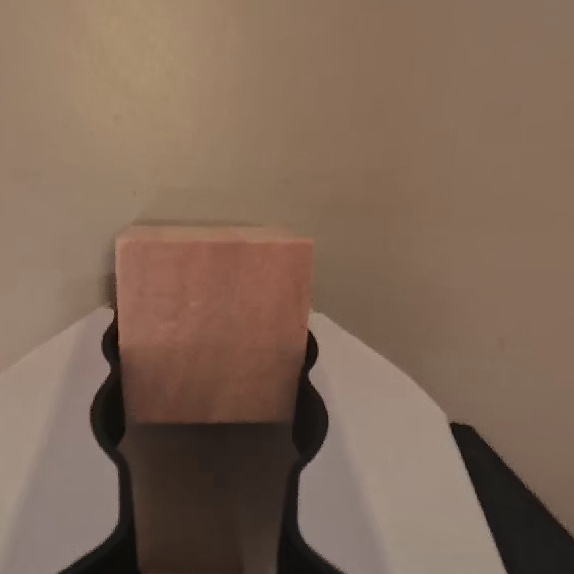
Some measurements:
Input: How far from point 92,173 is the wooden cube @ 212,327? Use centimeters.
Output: Approx. 5.6 cm
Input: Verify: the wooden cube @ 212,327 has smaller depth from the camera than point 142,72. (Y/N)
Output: Y
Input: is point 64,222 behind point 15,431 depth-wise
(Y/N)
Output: Y
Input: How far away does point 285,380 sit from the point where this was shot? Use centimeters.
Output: Approx. 11.3 cm
